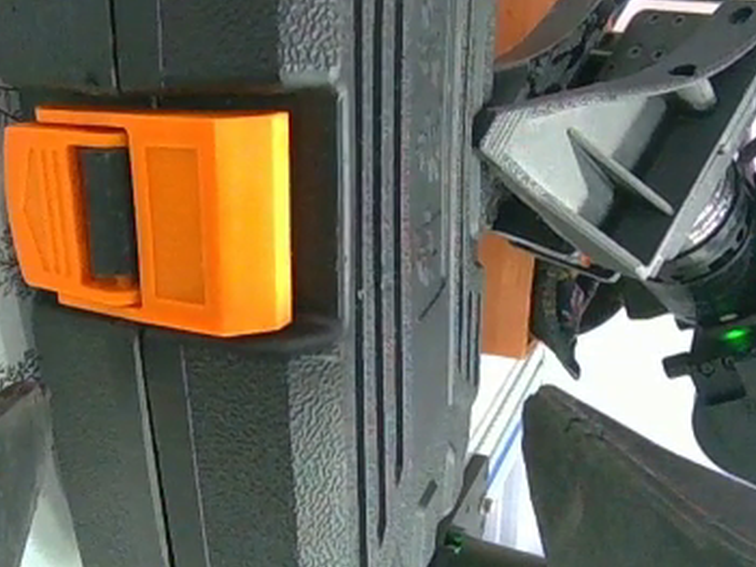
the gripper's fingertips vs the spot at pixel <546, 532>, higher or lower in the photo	higher
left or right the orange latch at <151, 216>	left
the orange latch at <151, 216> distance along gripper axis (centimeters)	1.9
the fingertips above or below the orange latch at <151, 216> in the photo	below
